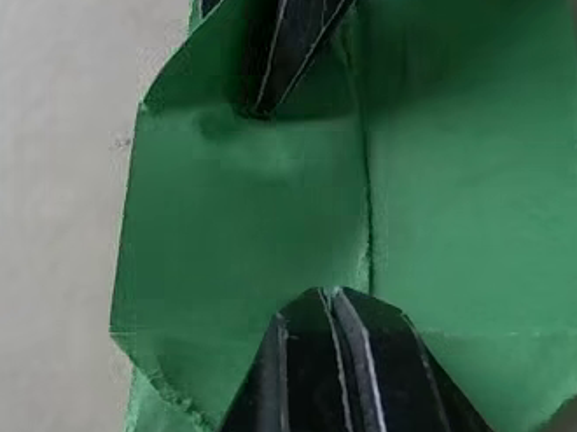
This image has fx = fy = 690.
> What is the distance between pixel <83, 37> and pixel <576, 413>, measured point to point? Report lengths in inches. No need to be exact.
About 4 inches.
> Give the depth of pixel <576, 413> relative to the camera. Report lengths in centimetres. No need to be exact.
About 10 centimetres.
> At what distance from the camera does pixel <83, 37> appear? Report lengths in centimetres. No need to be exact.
About 13 centimetres.
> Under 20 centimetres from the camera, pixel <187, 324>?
Yes.
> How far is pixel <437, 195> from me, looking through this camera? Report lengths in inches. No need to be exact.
About 5 inches.
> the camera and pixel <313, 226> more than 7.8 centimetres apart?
Yes.
